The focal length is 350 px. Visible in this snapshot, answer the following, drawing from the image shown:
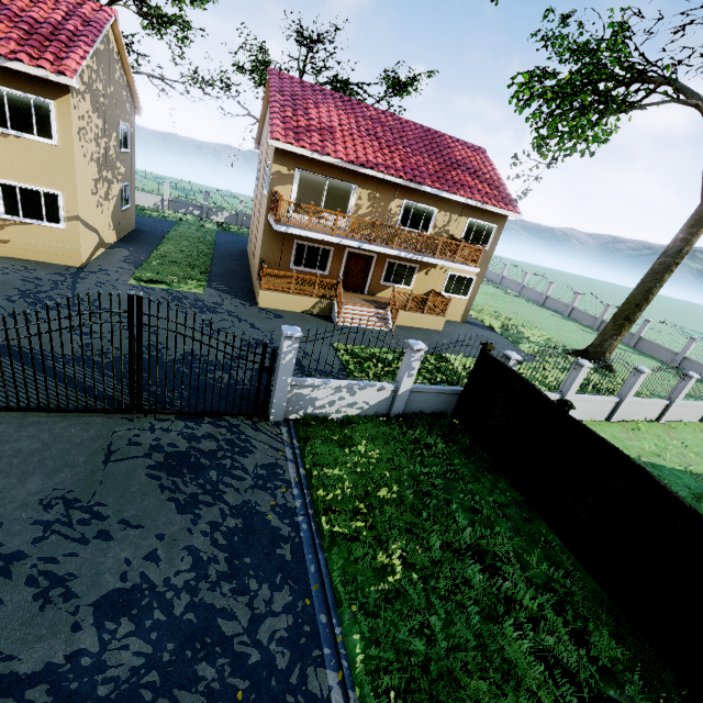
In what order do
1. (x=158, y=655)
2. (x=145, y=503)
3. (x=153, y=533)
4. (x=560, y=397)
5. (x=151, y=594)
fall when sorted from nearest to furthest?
(x=158, y=655) → (x=151, y=594) → (x=153, y=533) → (x=145, y=503) → (x=560, y=397)

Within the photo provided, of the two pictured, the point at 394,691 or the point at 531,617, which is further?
the point at 531,617

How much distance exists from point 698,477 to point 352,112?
2082cm

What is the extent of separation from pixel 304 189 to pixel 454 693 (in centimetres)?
2296

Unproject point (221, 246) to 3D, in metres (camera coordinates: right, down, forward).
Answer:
(-9.04, -7.29, 24.42)

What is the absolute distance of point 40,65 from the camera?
1143cm

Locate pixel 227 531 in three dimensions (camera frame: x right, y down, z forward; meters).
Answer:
(-2.12, 3.08, 6.03)

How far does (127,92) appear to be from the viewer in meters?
19.0

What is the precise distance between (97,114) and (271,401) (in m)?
15.7

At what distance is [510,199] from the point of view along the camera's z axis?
19500 millimetres

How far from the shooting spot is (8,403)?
7152 millimetres

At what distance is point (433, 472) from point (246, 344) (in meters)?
7.61

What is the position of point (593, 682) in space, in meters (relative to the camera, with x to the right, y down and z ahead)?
(3.53, 4.83, 5.12)

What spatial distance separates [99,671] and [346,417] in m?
6.64

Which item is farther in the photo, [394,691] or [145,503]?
[145,503]

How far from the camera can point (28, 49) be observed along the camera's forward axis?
1159 cm

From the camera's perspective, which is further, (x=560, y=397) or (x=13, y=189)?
(x=13, y=189)

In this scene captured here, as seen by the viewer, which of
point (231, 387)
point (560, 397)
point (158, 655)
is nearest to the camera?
point (158, 655)

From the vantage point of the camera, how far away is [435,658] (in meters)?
5.03

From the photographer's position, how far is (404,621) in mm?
5336

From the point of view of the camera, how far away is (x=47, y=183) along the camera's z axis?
44.0 feet

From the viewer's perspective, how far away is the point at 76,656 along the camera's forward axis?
4.17 m

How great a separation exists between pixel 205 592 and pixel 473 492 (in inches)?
227
